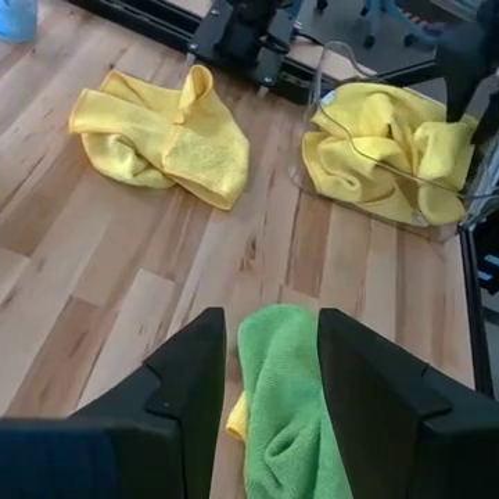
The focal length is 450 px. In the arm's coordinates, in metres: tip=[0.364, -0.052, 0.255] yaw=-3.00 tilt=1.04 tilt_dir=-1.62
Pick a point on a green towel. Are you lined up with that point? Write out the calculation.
Green towel: at (293, 456)
Where the gripper would land if lowered straight down: below the picture
Error right in the picture ≈ 0.101 m
Error up in the picture ≈ 0.029 m
Picture right, in the arm's axes = (cos(yaw), sin(yaw)) = (cos(-3.00), sin(-3.00)) = (-0.990, -0.141)
Picture up, in the arm's axes = (-sin(yaw), cos(yaw)) = (0.141, -0.990)
Move = error right * picture right + error up * picture up = 0.101 * (-0.990, -0.141) + 0.029 * (0.141, -0.990) = (-0.096, -0.043) m
Target = tip + move = (0.364, -0.052) + (-0.096, -0.043) = (0.268, -0.095) m
Distance to move = sqrt((-0.096)^2 + (-0.043)^2) = 0.105 m
Lined up (within 0.02 m)? 0.105 >= 0.02, so no
